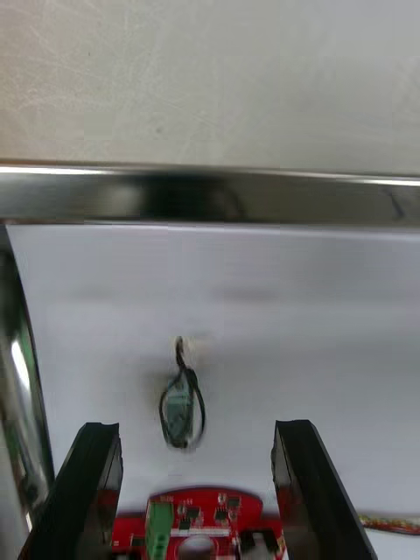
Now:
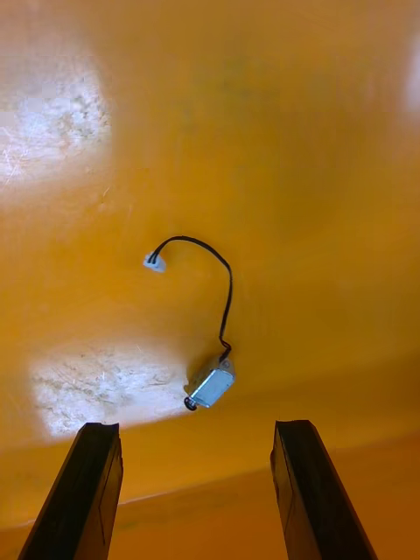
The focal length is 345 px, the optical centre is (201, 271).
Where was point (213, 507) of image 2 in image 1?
out of view
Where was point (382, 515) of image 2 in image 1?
out of view
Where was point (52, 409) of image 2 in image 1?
out of view
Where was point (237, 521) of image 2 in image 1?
out of view
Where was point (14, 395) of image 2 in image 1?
out of view
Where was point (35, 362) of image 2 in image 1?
out of view
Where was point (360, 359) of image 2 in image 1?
out of view
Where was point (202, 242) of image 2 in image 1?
out of view
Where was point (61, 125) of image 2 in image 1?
out of view
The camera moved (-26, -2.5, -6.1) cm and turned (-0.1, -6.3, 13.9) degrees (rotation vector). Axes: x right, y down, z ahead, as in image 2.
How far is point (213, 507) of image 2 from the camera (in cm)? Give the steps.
Match in image 1: out of view, so can't triangulate
Depth by eye ≈ 17.3 cm
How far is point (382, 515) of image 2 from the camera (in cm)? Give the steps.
Match in image 1: out of view, so can't triangulate
Depth by eye ≈ 15.6 cm
